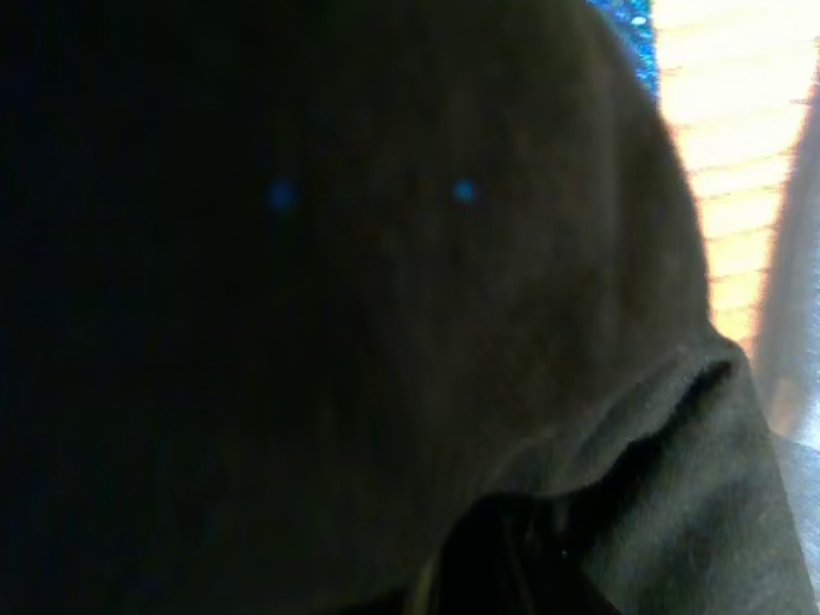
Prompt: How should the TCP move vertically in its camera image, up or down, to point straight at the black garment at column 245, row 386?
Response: up

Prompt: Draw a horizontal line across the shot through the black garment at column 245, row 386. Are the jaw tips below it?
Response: yes

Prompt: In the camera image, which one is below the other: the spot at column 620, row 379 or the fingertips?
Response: the fingertips

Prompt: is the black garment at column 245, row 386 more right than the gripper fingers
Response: no

